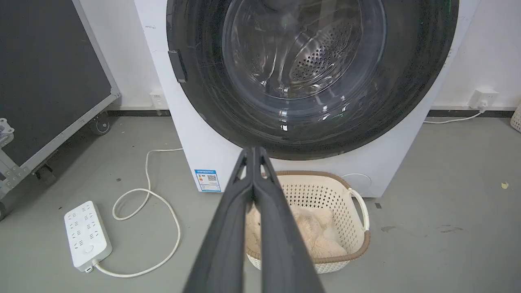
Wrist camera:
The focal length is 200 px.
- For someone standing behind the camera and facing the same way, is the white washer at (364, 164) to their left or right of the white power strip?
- Right
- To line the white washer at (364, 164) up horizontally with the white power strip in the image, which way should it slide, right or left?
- Left
